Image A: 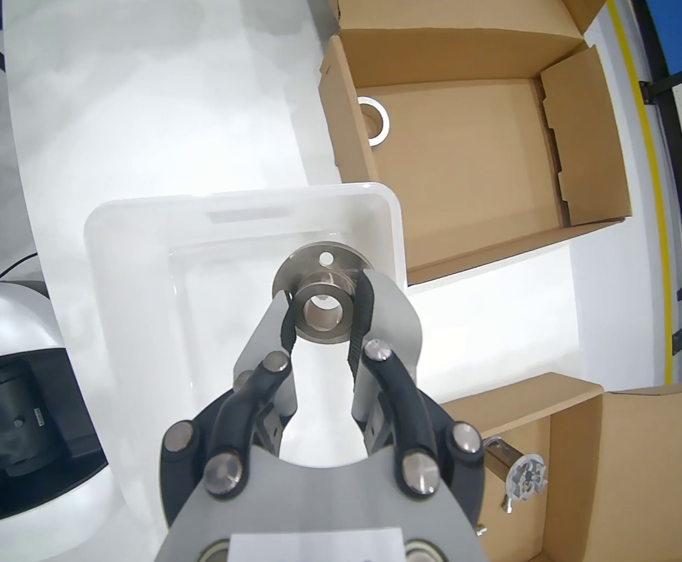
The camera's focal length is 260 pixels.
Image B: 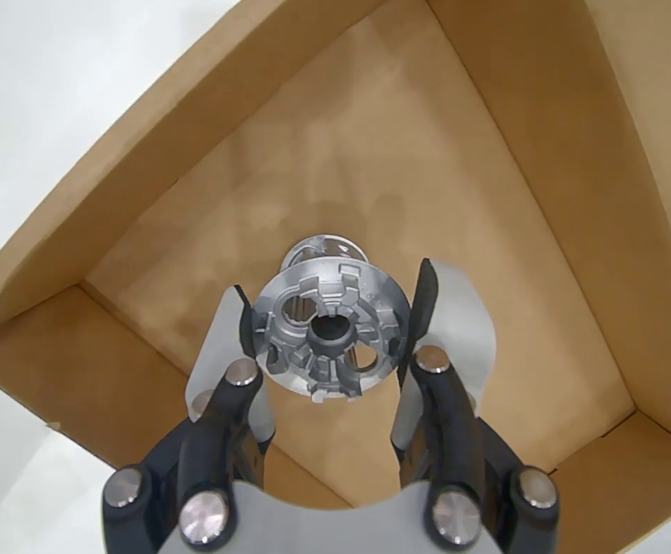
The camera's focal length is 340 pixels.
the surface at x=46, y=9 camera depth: 12.7 cm
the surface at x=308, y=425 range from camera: 20.2 cm
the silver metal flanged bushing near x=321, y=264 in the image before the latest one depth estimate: 13.0 cm
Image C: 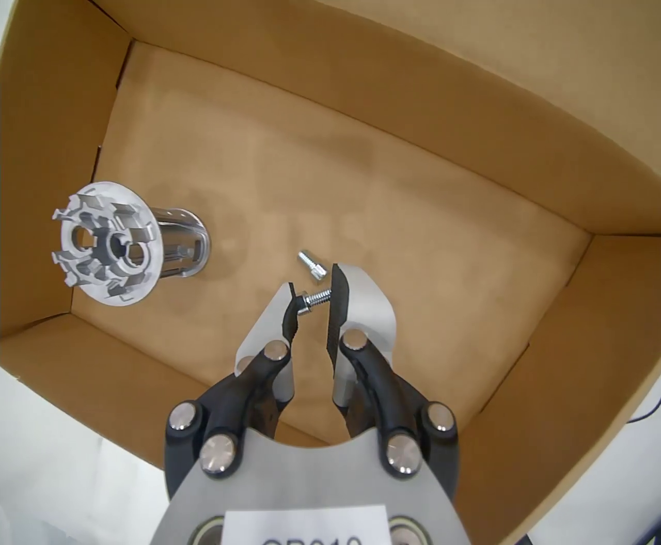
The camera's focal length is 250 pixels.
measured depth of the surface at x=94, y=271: 11.0 cm
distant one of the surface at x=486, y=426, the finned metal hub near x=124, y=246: the surface at x=486, y=426
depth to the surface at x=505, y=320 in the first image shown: 33.6 cm
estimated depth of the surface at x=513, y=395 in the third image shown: 13.6 cm
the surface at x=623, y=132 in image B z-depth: 9.5 cm
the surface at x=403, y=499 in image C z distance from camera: 5.1 cm
